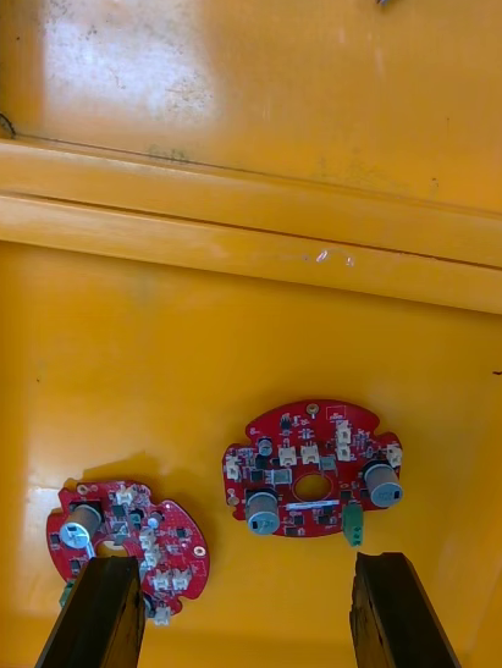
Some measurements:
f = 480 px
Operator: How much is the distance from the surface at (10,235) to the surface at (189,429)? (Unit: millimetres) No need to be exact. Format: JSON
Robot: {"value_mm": 132}
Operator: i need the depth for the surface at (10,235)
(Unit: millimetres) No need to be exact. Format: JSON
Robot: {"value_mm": 157}
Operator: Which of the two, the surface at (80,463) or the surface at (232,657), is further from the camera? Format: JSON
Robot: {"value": "surface at (232,657)"}
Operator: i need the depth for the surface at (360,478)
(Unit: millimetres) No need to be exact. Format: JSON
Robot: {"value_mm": 249}
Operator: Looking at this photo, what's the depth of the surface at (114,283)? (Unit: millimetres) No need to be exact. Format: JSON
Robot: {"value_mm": 226}
